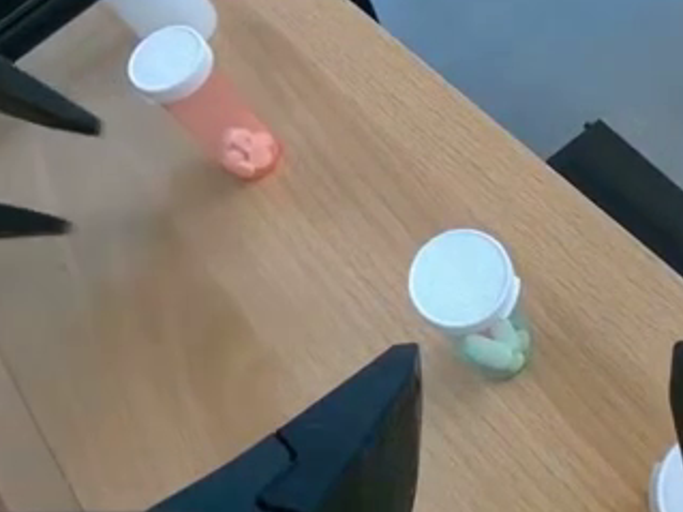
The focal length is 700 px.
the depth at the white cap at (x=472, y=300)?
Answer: 16.9 centimeters
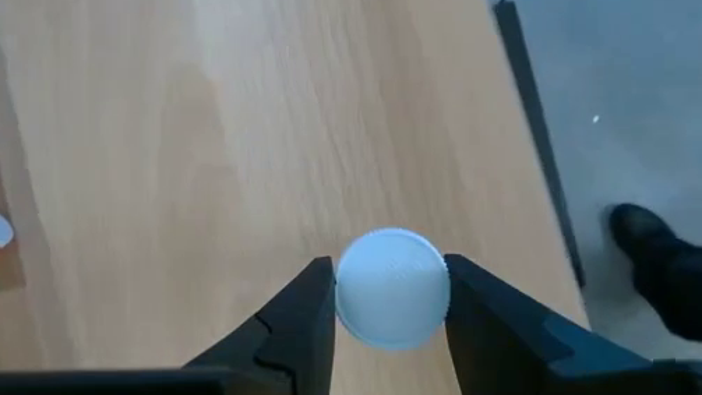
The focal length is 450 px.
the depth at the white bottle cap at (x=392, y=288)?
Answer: 10.0 centimeters
